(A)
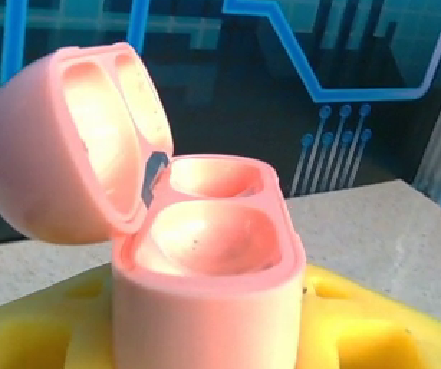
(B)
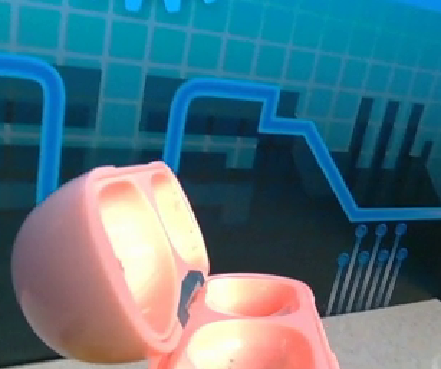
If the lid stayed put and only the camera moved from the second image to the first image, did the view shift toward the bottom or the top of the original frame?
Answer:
the bottom
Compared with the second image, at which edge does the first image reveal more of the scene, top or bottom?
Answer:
bottom
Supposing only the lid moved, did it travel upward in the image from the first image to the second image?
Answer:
no
